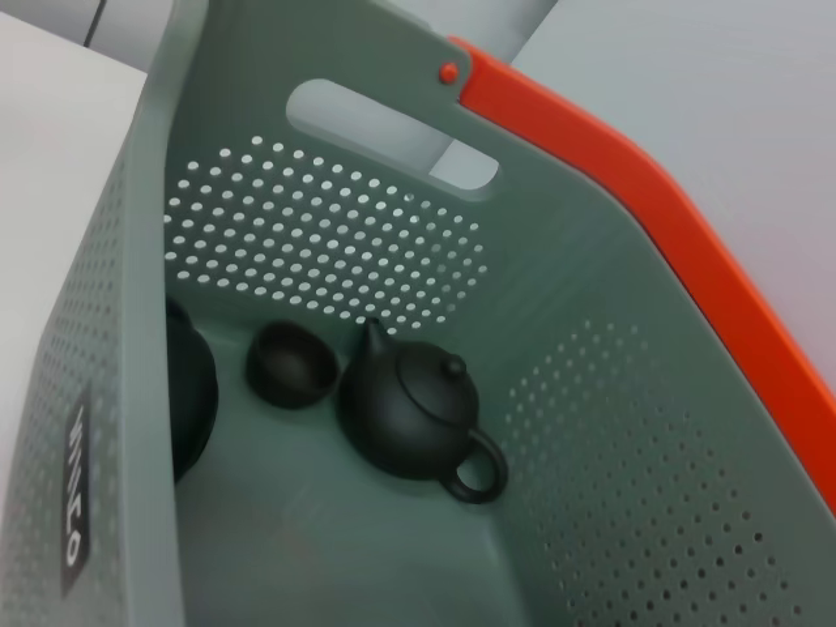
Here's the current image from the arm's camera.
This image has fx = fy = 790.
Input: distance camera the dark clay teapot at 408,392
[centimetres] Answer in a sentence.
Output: In camera coordinates, the dark clay teapot at 408,392 has a depth of 40.3 cm.
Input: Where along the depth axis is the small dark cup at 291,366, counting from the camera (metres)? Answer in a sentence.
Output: Relative to the camera, the small dark cup at 291,366 sits at a depth of 0.412 m.
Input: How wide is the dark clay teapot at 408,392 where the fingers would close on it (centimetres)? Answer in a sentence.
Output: The real width of the dark clay teapot at 408,392 is roughly 9.3 cm.
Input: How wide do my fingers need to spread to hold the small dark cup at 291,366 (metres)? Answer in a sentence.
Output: Edge to edge, the small dark cup at 291,366 spans 0.047 m.
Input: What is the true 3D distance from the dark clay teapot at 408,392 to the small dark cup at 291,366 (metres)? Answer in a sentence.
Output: The distance separating the dark clay teapot at 408,392 and the small dark cup at 291,366 is roughly 0.063 m.
